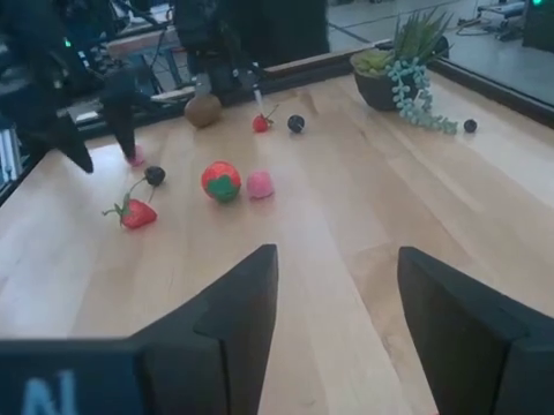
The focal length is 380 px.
### What's the distance to the brown oval fruit at (x=204, y=110) from the camera position? I need it in meters. Answer in JSON.
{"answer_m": 0.619}

### Is pixel (x=392, y=52) farther from the camera than pixel (x=170, y=133)? Answer in JSON.
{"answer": false}

### Is the gap between the camera and pixel (x=96, y=194) smaller than 1.3 meters? Answer in JSON.
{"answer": true}

### Estimate the camera's range to pixel (x=67, y=145). I need it in meters. Answer in JSON.
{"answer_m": 0.426}

### What depth would a depth sensor at the camera report for pixel (x=479, y=180)? I need it in meters. Answer in JSON.
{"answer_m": 0.352}

### Pixel (x=297, y=363) or pixel (x=351, y=287), farther from camera? Answer in JSON.
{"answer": "pixel (x=351, y=287)"}

